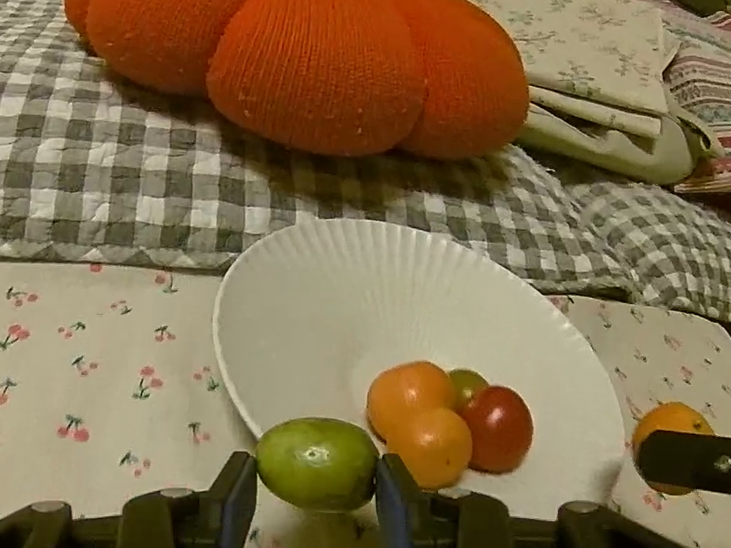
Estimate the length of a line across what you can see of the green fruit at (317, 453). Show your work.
Physical span ≈ 2.4 cm
Edge pixels: (311, 511), (321, 418)
Apparent span = √((321 - 311)² + (511 - 418)²) = 94 px
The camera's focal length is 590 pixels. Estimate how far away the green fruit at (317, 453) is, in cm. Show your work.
Depth = focal length × physical span / apparent span = 590 × 2.4 / 94 = 15.1 cm
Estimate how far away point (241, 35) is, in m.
0.292
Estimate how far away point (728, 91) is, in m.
0.541
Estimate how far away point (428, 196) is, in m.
0.390
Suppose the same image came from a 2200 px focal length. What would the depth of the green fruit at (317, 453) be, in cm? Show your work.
Depth = focal length × physical span / apparent span = 2200 × 2.4 / 94 = 56.2 cm
